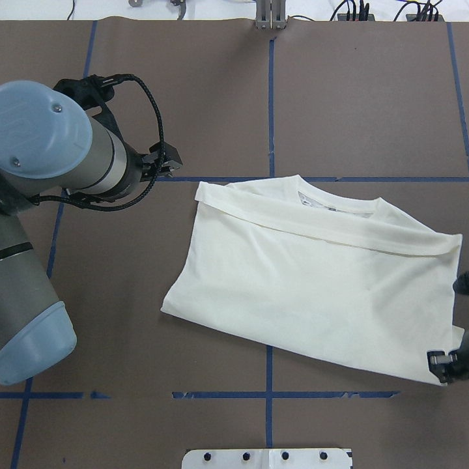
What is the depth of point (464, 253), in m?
0.848
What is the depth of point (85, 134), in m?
0.391
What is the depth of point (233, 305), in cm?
78.6
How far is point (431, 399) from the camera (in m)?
0.757
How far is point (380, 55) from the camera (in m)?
1.016
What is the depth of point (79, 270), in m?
0.827
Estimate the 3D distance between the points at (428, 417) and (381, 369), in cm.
11.0
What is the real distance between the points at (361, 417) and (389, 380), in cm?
7.8
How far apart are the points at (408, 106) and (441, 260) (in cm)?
35.2
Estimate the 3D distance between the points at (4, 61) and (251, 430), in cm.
92.1
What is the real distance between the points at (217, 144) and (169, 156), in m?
0.358
